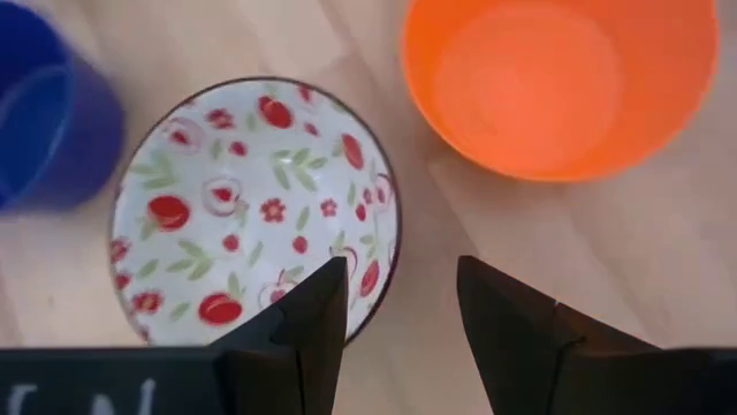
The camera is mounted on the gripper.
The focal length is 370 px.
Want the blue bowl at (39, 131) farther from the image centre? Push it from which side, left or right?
right
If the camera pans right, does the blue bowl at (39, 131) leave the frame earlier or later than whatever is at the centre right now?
earlier
